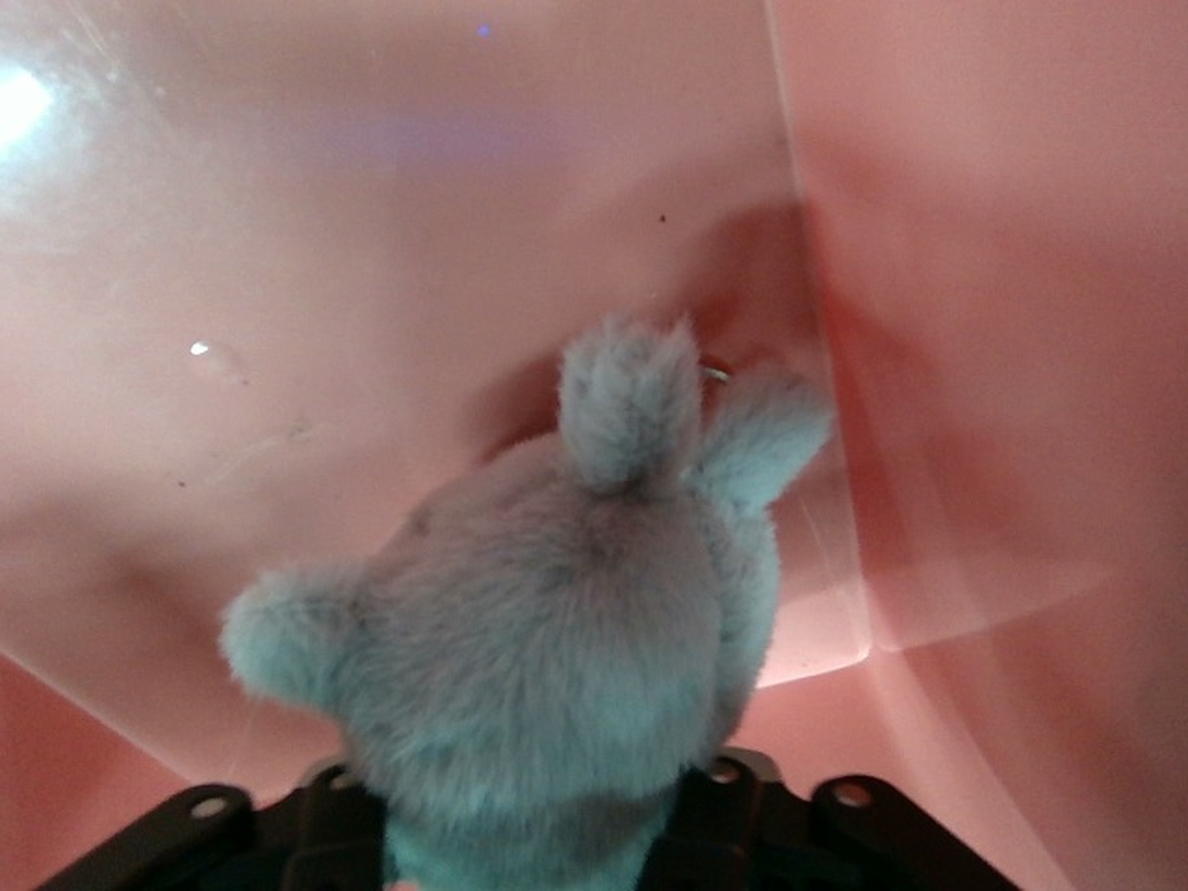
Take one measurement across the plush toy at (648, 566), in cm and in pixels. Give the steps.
Actual span ≈ 9.6 cm
Endpoints: (374, 791), (828, 420)
Apparent span = sqrt((828 - 374)^2 + (791 - 420)^2) = 586 px
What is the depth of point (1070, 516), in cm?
8.5
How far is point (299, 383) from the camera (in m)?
0.138
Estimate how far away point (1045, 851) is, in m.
0.131
